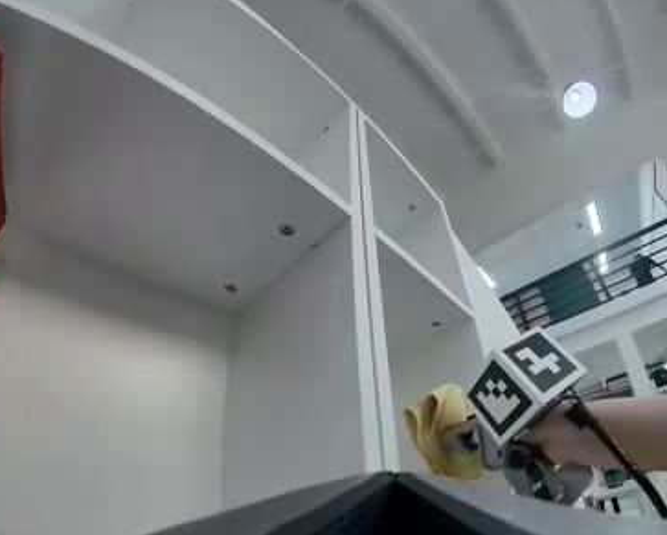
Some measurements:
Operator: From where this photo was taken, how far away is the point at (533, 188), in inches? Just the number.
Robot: 134.9
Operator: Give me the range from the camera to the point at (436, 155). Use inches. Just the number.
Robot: 136.3
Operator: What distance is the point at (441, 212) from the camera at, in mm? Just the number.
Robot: 592
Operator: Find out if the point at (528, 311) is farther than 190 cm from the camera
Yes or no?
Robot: yes
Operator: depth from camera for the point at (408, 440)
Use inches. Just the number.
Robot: 15.6
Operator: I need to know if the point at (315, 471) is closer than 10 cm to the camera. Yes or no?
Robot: no
